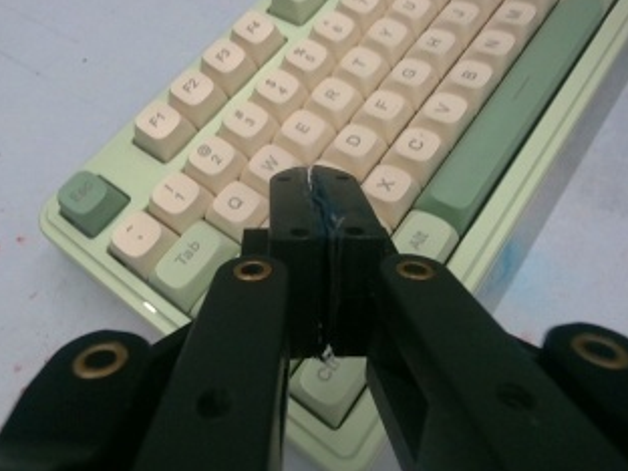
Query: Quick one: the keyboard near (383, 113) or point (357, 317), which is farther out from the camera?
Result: the keyboard near (383, 113)
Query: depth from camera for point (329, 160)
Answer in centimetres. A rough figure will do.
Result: around 15 cm
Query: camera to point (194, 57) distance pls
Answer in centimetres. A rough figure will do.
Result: around 23 cm
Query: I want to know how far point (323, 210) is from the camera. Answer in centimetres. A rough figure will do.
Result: around 9 cm
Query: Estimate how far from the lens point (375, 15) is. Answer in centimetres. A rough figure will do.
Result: around 18 cm
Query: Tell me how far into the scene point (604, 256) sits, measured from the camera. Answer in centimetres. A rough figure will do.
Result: around 16 cm
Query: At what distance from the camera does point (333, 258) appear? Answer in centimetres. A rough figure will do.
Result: around 8 cm
